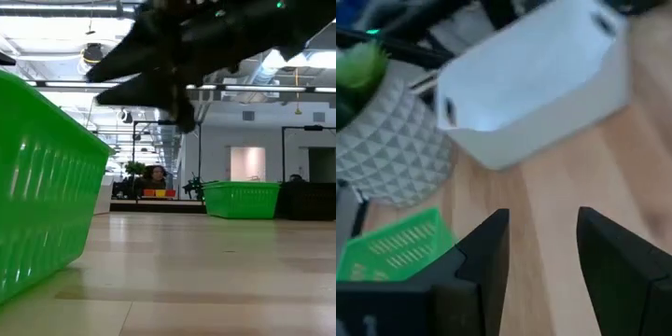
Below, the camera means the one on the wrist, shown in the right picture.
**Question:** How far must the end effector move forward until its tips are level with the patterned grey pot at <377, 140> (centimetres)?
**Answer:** approx. 22.4 cm

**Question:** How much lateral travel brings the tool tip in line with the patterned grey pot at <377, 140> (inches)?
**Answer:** left 6.2 in

